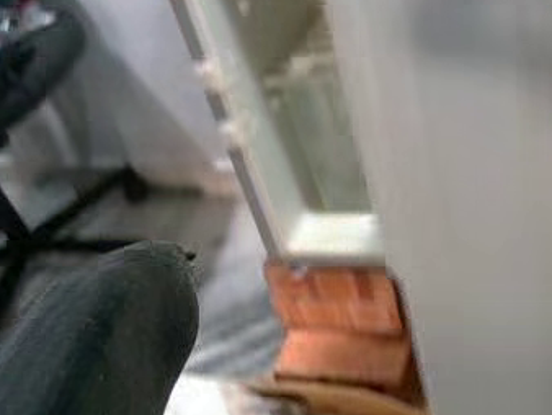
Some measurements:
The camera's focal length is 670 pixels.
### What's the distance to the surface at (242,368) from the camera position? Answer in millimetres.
about 1118 millimetres

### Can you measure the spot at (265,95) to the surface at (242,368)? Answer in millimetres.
about 476 millimetres

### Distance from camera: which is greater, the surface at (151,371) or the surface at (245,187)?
the surface at (245,187)

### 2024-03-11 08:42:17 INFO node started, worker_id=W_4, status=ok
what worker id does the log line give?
W_4

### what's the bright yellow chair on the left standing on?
the chair's black, not yellow, and it's on the floor

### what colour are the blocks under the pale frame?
orange-red

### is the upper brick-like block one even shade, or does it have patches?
it has darker patches

